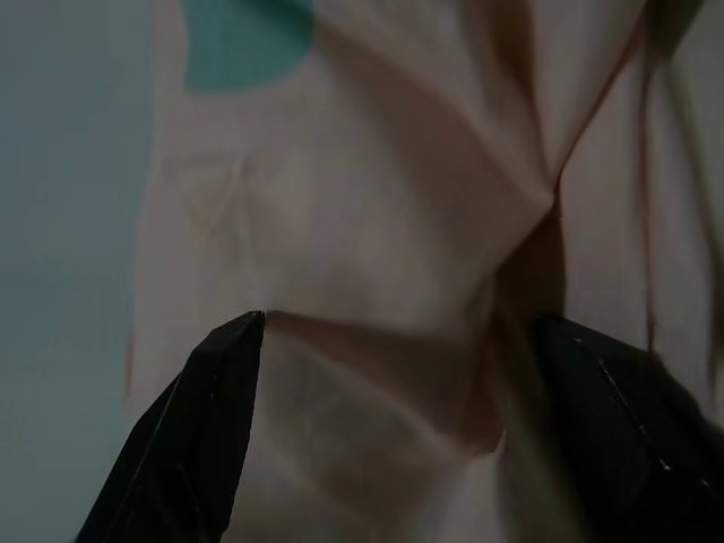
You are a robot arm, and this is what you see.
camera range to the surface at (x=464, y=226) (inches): 3.8
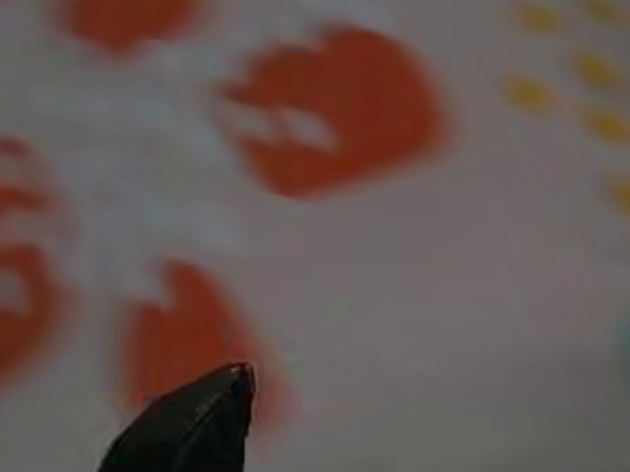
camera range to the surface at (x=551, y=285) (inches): 9.2
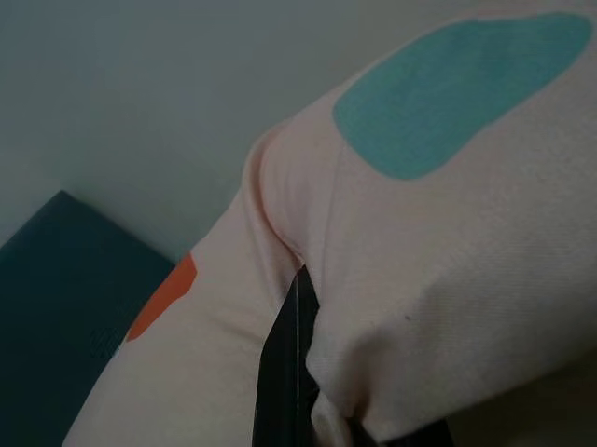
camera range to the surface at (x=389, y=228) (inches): 2.6
